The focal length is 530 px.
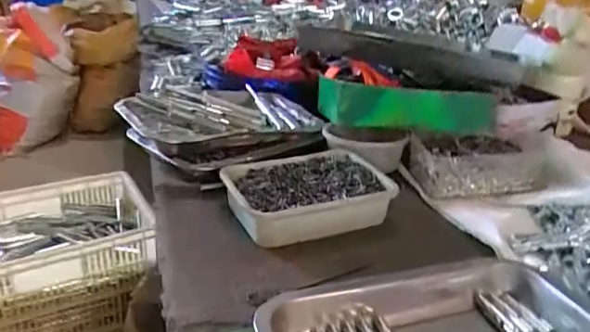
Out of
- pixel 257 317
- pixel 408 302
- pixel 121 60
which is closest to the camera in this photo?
pixel 257 317

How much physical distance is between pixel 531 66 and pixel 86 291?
3.078 ft

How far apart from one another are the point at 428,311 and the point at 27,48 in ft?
6.175

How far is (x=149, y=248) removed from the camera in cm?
112.0

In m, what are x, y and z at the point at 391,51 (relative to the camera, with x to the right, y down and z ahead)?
(0.149, -0.177, 0.817)

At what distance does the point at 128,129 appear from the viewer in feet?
2.301

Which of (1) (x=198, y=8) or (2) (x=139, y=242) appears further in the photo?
(1) (x=198, y=8)

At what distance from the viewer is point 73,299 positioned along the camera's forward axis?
3.554 feet

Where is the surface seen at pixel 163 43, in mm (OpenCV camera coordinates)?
(-359, -336, 1446)

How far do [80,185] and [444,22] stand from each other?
904 mm

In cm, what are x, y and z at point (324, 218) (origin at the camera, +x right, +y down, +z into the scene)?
(3.0, 5.4, 54.2)

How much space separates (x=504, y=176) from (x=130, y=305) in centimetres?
81.7

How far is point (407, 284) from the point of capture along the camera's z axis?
443mm

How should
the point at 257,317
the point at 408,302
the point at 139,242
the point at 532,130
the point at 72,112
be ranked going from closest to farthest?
1. the point at 257,317
2. the point at 408,302
3. the point at 532,130
4. the point at 139,242
5. the point at 72,112

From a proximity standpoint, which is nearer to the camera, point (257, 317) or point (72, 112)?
point (257, 317)

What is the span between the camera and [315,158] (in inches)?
25.36

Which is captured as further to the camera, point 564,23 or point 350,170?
point 564,23

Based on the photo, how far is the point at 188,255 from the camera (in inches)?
21.02

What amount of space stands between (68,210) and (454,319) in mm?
1013

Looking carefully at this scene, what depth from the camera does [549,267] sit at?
50.2 cm

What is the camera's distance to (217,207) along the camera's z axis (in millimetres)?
610

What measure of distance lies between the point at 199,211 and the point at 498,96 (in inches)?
16.52

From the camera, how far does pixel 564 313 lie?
17.20 inches
